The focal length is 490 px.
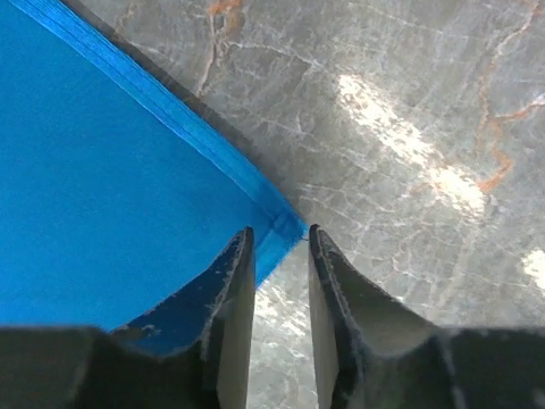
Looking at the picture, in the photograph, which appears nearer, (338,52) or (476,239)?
(338,52)

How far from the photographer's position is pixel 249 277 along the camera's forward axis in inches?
5.70

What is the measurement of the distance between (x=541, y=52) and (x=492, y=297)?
0.283ft

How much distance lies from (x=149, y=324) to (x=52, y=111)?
0.098m

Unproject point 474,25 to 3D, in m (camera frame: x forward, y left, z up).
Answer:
(0.144, -0.061, 0.054)

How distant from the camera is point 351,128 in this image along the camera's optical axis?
0.156m

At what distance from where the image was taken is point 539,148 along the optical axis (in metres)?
0.157

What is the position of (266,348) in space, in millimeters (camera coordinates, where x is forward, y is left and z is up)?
(186, 2, -54)

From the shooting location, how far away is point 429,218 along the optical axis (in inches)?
6.56

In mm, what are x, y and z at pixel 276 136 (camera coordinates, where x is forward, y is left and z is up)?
(157, -1, 22)

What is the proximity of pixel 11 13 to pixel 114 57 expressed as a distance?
3.2 centimetres

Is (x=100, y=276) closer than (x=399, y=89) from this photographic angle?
No

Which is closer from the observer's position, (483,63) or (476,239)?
(483,63)

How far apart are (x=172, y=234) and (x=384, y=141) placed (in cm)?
7.8

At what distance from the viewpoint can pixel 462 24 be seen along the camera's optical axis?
144 millimetres

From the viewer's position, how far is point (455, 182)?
0.531 ft

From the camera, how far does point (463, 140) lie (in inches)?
6.17

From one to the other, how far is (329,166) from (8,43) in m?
0.105

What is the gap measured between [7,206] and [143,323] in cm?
11.0

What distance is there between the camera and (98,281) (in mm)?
176

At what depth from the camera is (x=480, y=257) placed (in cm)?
17.2
